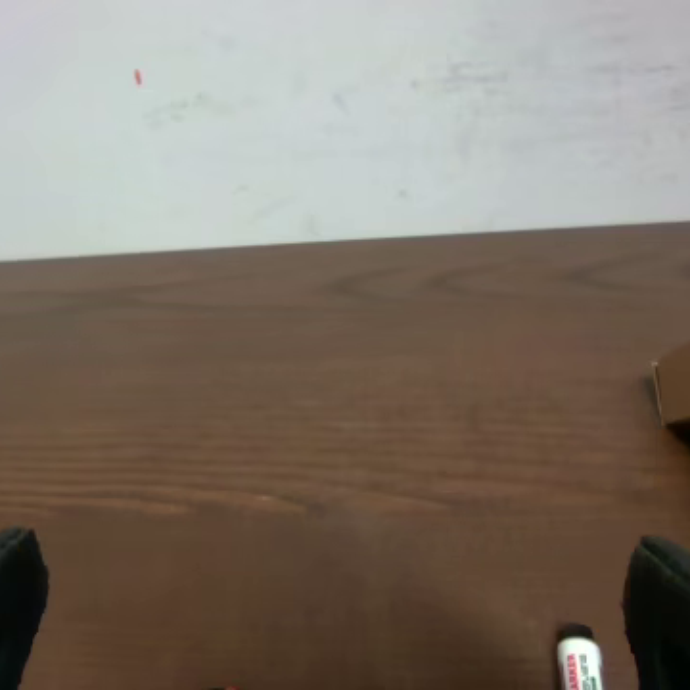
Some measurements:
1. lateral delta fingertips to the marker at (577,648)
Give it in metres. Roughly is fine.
Right 0.10 metres.
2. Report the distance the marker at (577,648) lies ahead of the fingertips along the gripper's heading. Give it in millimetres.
Roughly 92 millimetres.
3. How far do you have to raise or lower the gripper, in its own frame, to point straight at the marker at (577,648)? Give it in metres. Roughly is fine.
Down 0.14 metres.
